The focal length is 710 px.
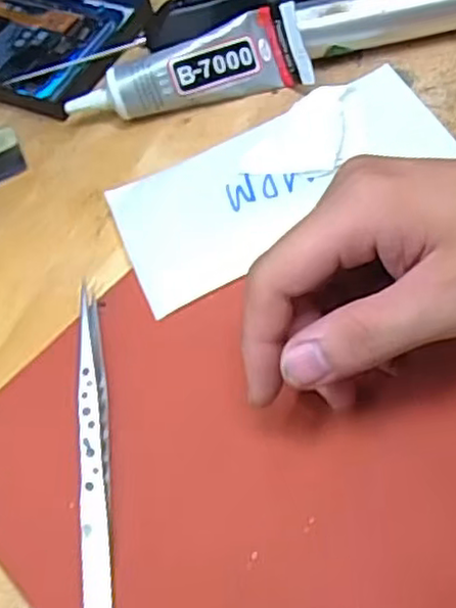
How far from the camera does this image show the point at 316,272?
0.823 feet

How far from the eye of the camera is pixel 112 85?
38.8 cm

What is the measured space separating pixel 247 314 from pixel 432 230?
7.3 centimetres

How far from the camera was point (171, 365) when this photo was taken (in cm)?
31.7

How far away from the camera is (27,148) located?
41.0cm

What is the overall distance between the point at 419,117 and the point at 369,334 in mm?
167

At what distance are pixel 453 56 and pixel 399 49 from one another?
32 mm

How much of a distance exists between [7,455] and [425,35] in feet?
0.98

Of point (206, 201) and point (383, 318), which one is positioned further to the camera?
point (206, 201)

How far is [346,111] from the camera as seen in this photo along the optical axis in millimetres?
357

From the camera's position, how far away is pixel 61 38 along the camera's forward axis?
0.43 m

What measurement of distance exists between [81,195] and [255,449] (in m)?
0.17

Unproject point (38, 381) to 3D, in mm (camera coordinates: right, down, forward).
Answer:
(-78, 29, 324)

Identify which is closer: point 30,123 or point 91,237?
point 91,237

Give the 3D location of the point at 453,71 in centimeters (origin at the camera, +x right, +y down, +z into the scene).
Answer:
(12.8, -13.2, 37.4)

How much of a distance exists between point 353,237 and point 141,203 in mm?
151

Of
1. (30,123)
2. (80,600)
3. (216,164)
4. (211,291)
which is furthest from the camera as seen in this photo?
(30,123)

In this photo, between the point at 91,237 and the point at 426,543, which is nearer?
the point at 426,543

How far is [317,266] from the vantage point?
250mm

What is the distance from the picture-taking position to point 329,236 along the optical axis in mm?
246

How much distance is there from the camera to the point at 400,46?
1.270 feet

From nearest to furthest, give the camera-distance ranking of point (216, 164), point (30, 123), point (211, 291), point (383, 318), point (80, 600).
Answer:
point (383, 318), point (80, 600), point (211, 291), point (216, 164), point (30, 123)

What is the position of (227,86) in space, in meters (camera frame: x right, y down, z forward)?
(-0.001, -0.123, 0.389)
